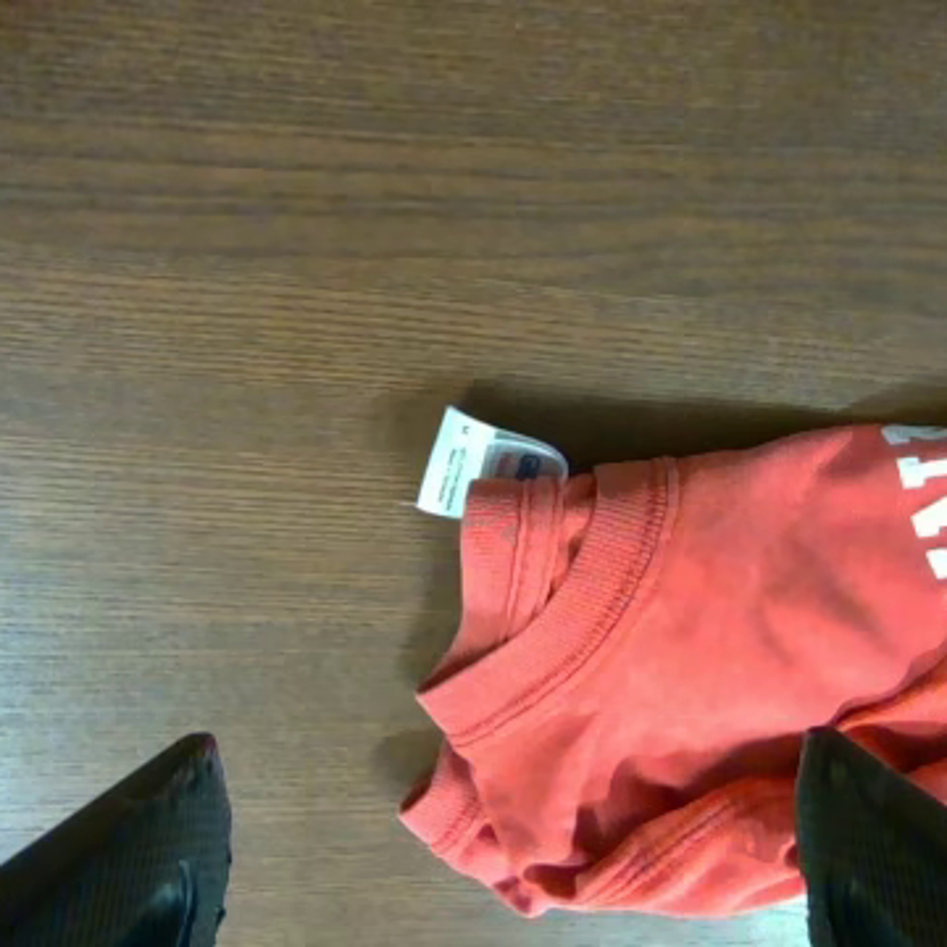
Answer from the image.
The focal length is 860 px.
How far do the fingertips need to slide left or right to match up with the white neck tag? 0.9 cm to the left.
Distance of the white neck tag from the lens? 22.8 cm, roughly.
